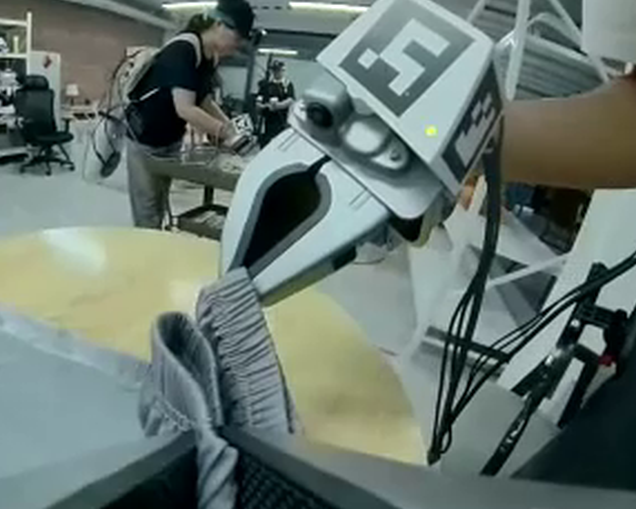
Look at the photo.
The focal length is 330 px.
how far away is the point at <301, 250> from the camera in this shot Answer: The point at <301, 250> sits about 19.4 centimeters away.
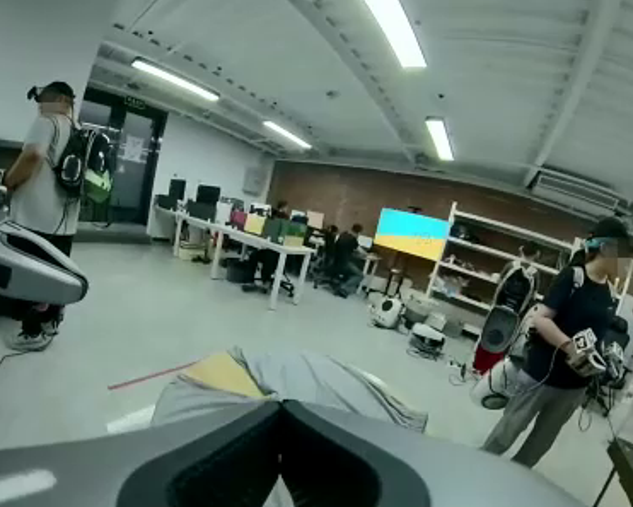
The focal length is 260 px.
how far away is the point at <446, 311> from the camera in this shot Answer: The point at <446, 311> sits about 434.0 centimeters away.
